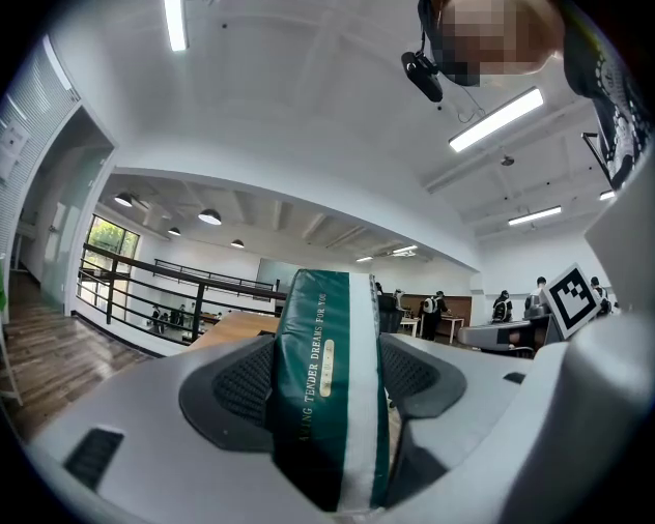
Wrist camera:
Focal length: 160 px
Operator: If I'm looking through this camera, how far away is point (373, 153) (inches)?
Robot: 92.6
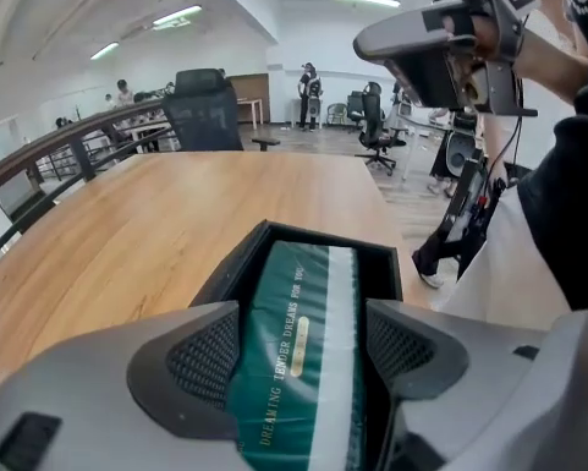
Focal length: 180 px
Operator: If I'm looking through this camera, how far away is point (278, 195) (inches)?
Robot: 15.0
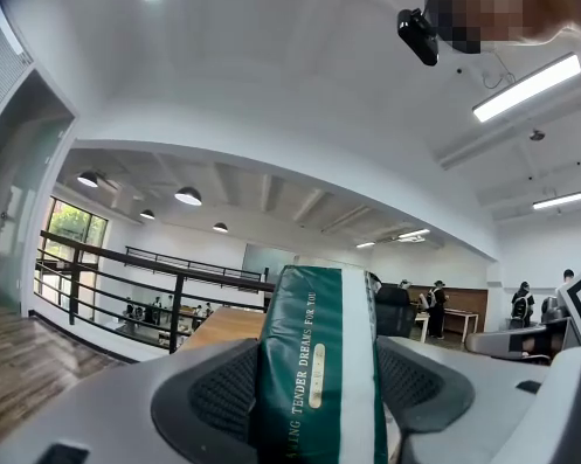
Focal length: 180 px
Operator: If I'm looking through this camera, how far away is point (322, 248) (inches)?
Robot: 271.3
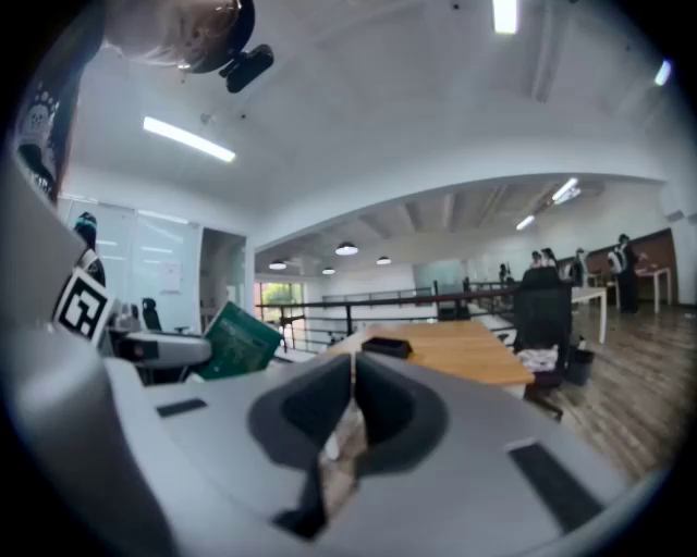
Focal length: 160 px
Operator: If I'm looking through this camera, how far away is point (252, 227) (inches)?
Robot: 117.4
